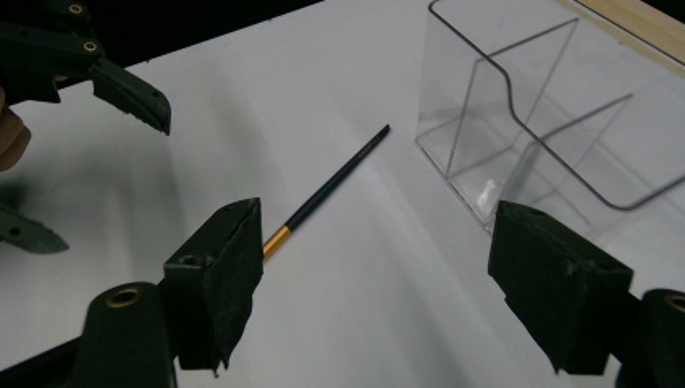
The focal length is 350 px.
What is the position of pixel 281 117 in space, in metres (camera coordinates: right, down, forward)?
(-0.048, -0.063, 0.283)

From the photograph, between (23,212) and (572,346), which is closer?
(572,346)

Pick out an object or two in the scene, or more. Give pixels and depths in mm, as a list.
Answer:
- organizer (551,105): 204 mm
- brush (330,189): 239 mm

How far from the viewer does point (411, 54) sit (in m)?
0.306

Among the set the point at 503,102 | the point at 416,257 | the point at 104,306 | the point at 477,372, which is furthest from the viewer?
the point at 416,257

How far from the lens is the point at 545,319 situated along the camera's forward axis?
80mm

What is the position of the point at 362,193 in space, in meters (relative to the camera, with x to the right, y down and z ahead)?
(0.015, -0.002, 0.238)

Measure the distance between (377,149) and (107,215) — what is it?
201 mm

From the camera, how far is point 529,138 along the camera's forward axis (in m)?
0.148

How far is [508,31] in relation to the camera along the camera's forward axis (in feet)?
0.667

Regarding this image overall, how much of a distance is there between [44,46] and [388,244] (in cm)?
20.0

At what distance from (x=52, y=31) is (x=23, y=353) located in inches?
7.20

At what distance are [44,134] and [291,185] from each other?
23.4 cm

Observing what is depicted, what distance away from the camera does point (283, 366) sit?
0.188 meters

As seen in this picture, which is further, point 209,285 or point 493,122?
point 493,122

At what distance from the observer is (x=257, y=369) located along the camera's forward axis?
0.188m

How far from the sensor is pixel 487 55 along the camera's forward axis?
0.498 feet

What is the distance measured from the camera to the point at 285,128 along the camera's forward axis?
10.89 inches
